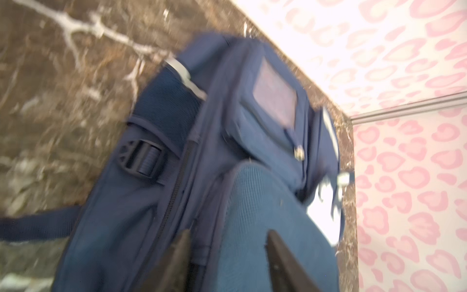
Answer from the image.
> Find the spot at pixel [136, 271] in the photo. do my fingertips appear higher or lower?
Higher
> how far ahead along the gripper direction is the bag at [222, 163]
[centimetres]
Approx. 7.2 cm
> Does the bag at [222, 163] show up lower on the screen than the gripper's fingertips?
No
